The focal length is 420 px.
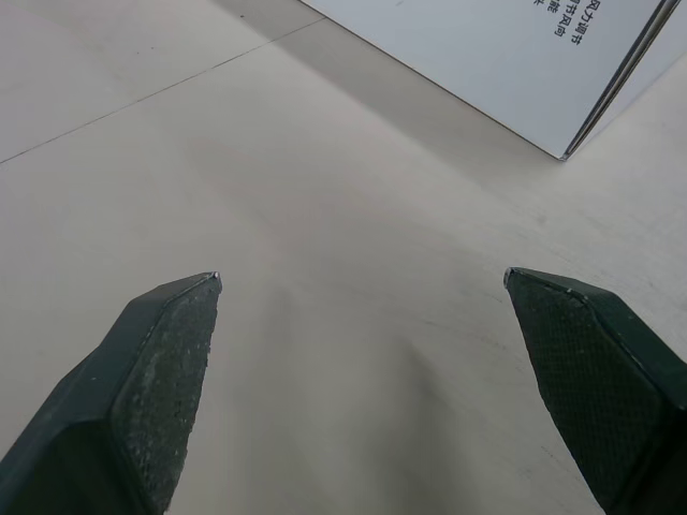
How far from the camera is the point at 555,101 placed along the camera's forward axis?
156 millimetres

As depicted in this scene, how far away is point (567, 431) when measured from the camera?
7.8cm

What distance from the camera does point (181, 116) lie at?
0.185 m

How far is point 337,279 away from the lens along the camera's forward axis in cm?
13.8

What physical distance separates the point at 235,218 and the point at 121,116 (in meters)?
0.084

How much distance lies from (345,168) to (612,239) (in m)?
0.103

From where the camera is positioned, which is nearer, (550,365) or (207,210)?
(550,365)

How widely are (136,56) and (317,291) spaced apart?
167 mm

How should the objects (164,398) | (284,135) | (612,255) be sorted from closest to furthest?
(164,398) → (612,255) → (284,135)

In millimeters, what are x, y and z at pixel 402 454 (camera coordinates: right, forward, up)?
(15, 108, -51)

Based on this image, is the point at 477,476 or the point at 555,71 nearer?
the point at 477,476

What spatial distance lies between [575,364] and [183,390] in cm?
7.2

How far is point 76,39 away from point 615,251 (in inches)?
10.73

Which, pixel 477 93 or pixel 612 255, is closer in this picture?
pixel 612 255

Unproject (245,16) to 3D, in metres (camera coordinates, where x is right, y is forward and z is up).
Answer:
(-0.055, 0.234, 0.137)

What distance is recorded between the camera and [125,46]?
21.5cm

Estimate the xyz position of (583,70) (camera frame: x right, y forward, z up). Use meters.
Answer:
(0.082, 0.140, 0.064)

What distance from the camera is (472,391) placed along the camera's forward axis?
117 mm

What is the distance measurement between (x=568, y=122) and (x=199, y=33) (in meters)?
0.189

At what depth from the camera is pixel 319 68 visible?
0.683ft

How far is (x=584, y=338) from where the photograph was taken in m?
0.072

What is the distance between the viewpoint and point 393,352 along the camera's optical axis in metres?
0.124

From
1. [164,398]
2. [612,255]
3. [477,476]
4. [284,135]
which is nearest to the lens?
[164,398]
